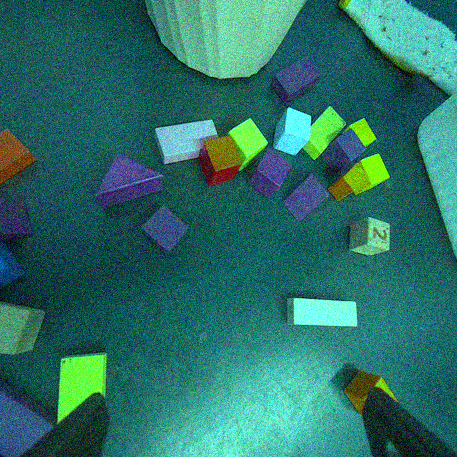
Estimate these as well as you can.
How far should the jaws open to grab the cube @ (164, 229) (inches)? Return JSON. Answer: {"result_in": 1.3}
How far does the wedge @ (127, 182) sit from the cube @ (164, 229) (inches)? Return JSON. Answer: {"result_in": 1.8}
